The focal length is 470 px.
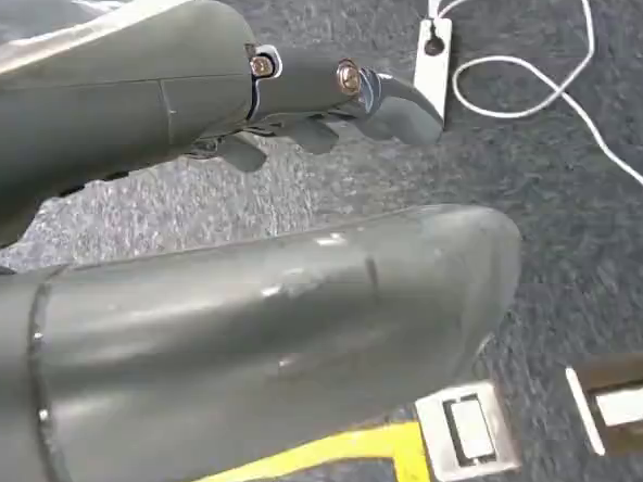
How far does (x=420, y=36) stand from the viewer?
894mm

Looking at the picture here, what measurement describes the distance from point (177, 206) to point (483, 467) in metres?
0.679

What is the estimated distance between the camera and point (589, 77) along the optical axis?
816 mm

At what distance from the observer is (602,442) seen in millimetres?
615

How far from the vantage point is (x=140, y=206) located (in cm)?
91.0

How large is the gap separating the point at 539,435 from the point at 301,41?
83.7cm

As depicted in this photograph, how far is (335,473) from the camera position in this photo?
2.182 ft

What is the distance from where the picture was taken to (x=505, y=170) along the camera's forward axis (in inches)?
30.85

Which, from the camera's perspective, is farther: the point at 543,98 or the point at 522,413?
the point at 543,98

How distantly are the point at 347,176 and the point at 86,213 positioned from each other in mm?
528

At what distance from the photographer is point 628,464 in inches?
23.76

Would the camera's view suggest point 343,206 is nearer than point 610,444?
No

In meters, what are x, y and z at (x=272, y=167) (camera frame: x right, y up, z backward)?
(-0.094, 0.138, -0.882)

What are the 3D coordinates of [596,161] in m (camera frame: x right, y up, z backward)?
(0.444, 0.129, -0.758)

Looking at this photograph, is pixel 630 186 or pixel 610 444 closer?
pixel 610 444

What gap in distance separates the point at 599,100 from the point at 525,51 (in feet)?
0.521

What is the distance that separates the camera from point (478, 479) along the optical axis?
631mm

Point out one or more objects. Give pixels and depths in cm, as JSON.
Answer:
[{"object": "power strip", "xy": [432, 53], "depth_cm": 88.1}]
